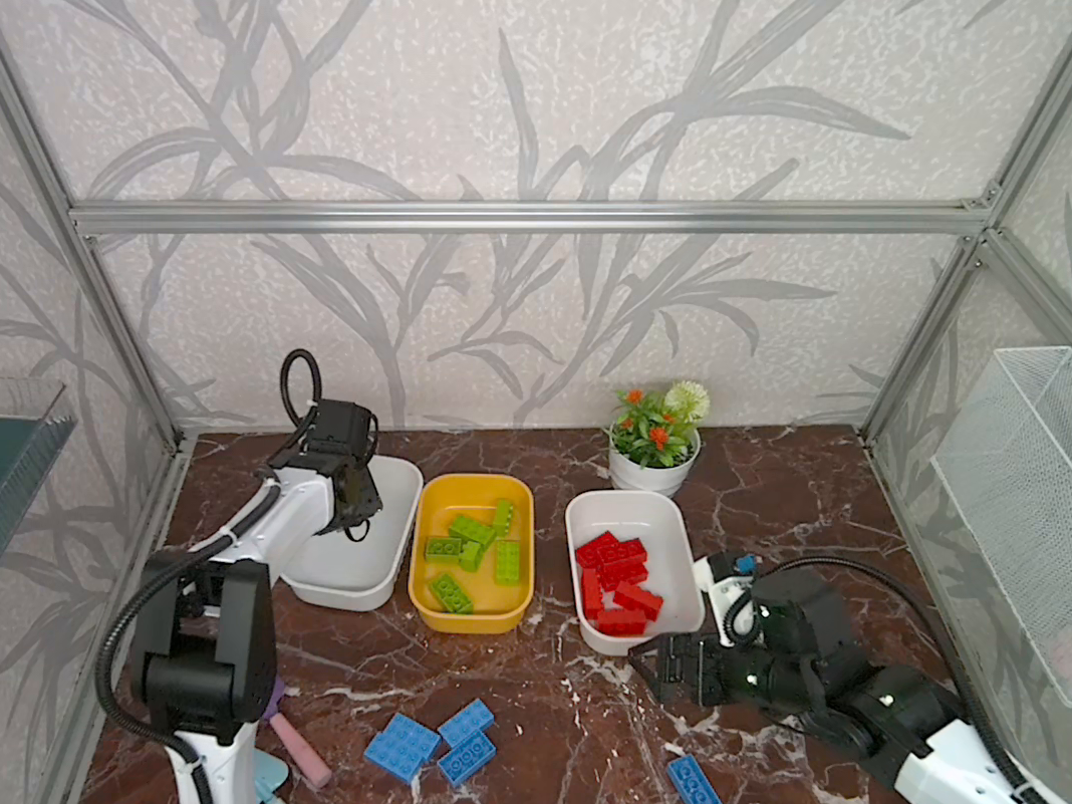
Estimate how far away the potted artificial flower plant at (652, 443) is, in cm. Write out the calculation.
Physical size: about 14.3 cm
Endpoints: (642, 492), (663, 394)
Size in the image = sqrt((663 - 642)^2 + (492 - 394)^2) = 100 px
Focal length: about 740 px
Depth = focal length * physical size / size in the image = 740 * 14.3 / 100 = 105.8 cm
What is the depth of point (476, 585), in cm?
103.4
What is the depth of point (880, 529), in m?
1.112
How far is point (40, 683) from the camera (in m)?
0.939
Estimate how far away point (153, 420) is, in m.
1.226
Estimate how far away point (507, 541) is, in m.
1.070
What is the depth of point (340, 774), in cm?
87.3
